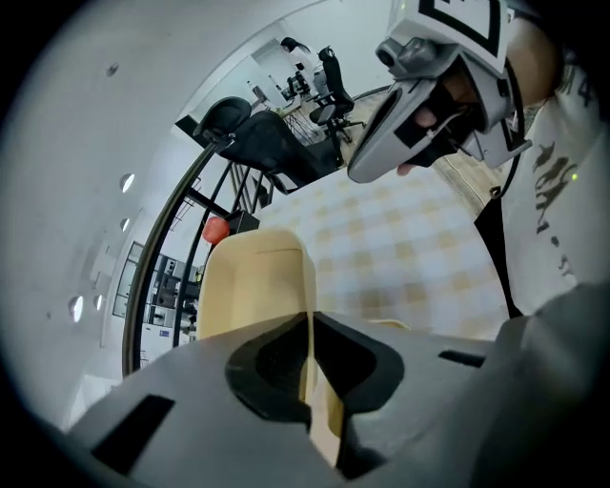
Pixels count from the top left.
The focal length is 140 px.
distance between the container at pixel (252, 286) and the spot at pixel (406, 279): 0.22 m
3D dist the spot at pixel (242, 164) to the spot at pixel (254, 296): 0.97 m
the container at pixel (252, 286) z distance from camera: 0.15 m
camera range to the spot at pixel (262, 235): 0.14 m
depth of the spot at pixel (406, 279): 0.20 m
farther object (the spot at pixel (242, 164) | the spot at pixel (254, 296)): The spot at pixel (242, 164)
nearest pick (the spot at pixel (327, 301), the spot at pixel (250, 296)): The spot at pixel (250, 296)
the spot at pixel (386, 132) camera depth: 0.08 m
